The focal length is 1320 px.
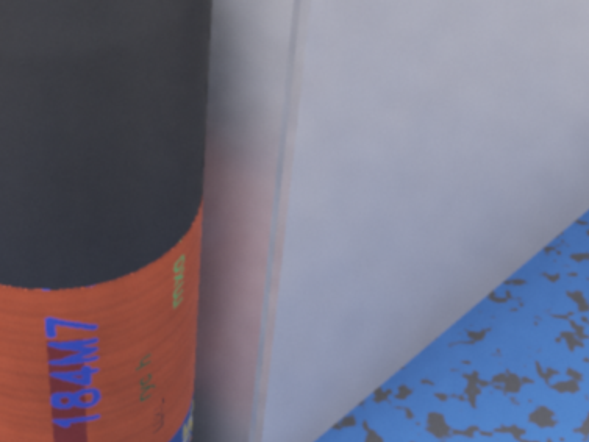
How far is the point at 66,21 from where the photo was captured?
30.2 centimetres

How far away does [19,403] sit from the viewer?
387 millimetres

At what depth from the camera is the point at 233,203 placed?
1.360 feet

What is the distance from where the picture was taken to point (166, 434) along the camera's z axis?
1.399 feet

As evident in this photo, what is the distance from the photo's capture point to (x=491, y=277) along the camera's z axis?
580 millimetres

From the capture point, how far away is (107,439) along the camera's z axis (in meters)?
0.404

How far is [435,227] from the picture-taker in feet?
1.644

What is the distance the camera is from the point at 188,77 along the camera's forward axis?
336 mm

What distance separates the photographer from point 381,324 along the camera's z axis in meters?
0.510
